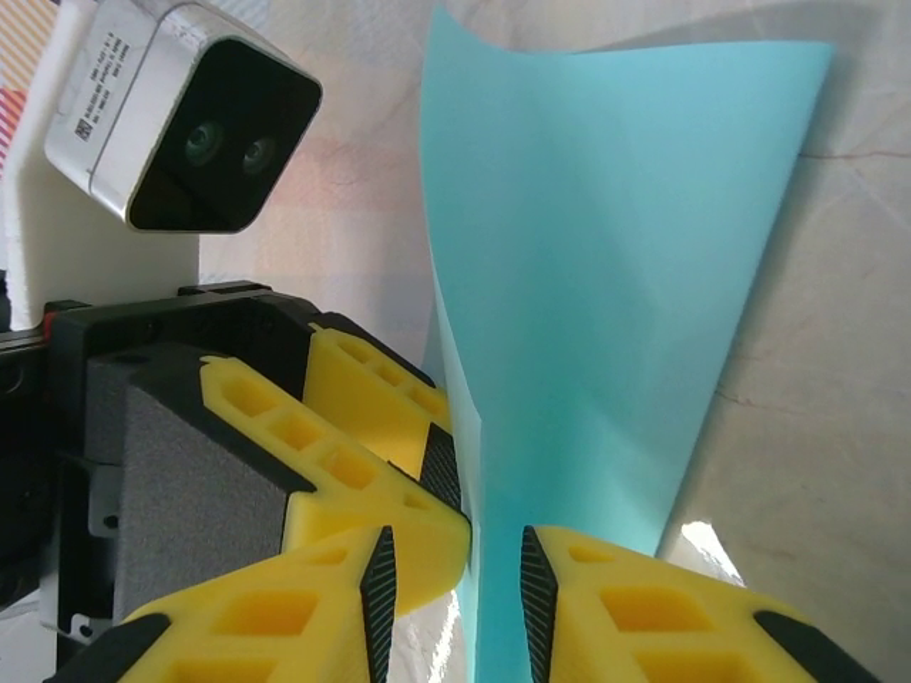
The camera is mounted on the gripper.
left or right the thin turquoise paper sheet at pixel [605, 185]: right
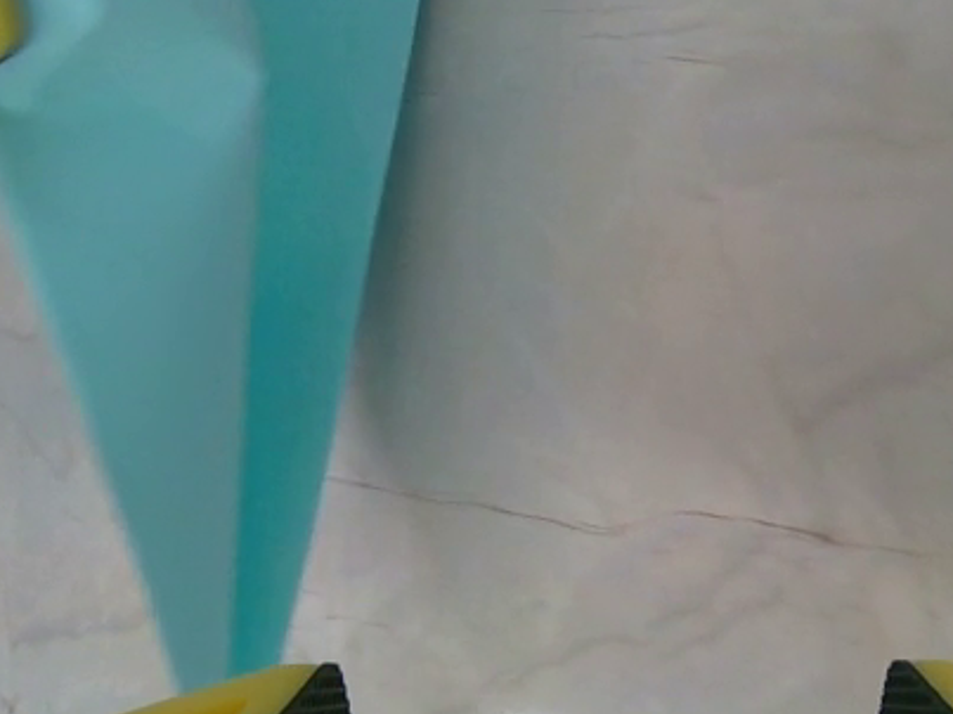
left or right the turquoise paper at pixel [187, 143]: left
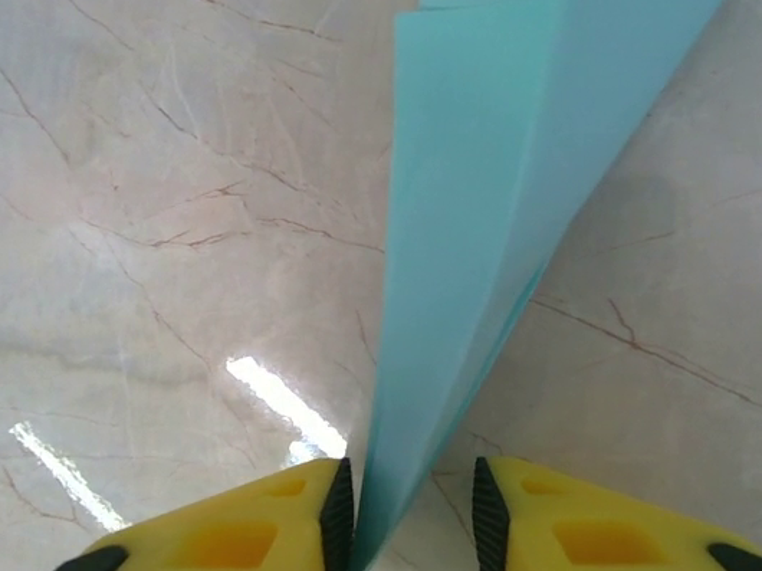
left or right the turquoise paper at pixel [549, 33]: right
